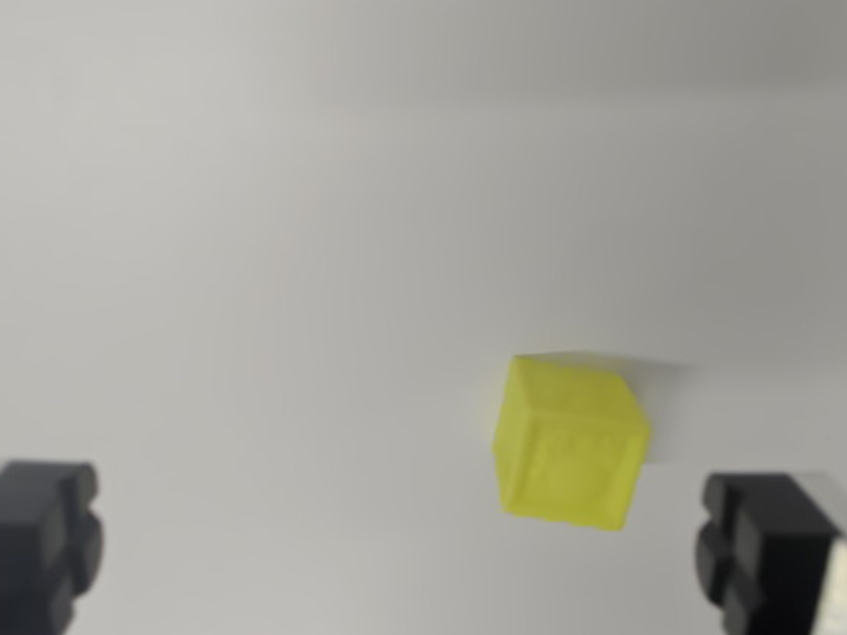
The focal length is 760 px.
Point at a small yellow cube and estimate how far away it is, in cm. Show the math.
Pixel: (572, 442)
Endpoints: (554, 521), (586, 365)
Size in the image = √((586 − 554)² + (521 − 365)²) = 159 px
True size ≈ 7.6 cm
Distance from the camera = focal length × true size ÷ size in the image = 760 × 7.6 ÷ 159 = 36.3 cm
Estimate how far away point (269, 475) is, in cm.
40.3
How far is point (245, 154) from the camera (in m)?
0.35
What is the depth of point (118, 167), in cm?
34.9
